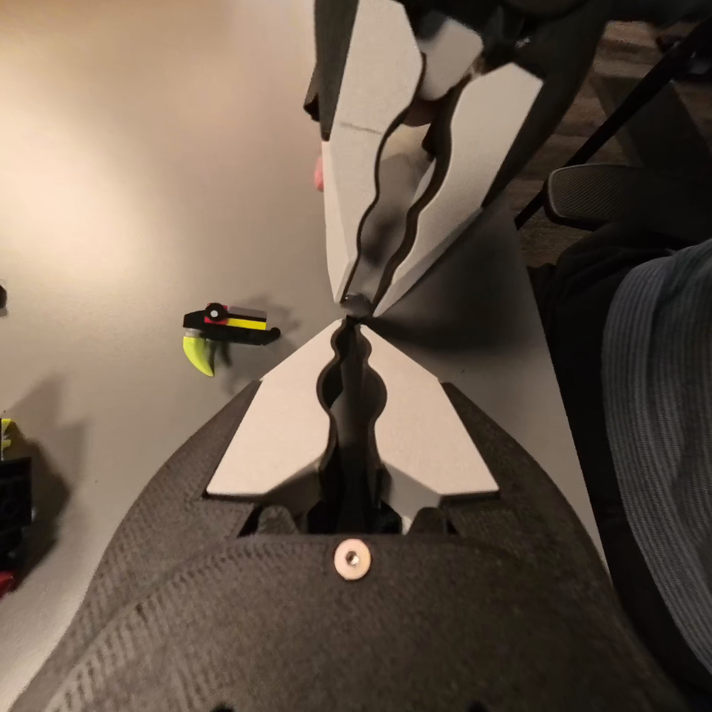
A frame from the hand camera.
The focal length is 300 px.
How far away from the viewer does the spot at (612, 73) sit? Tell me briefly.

From the viewpoint of this photo, the spot at (612, 73) is 57.1 inches away.

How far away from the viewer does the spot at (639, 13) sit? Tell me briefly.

From the viewpoint of this photo, the spot at (639, 13) is 6.9 inches away.

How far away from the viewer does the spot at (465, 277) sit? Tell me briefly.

From the viewpoint of this photo, the spot at (465, 277) is 7.0 inches away.

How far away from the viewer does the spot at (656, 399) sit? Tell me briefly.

From the viewpoint of this photo, the spot at (656, 399) is 7.1 inches away.

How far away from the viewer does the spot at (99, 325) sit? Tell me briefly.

From the viewpoint of this photo, the spot at (99, 325) is 5.3 inches away.

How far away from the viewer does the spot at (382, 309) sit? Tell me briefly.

From the viewpoint of this photo, the spot at (382, 309) is 5.8 inches away.

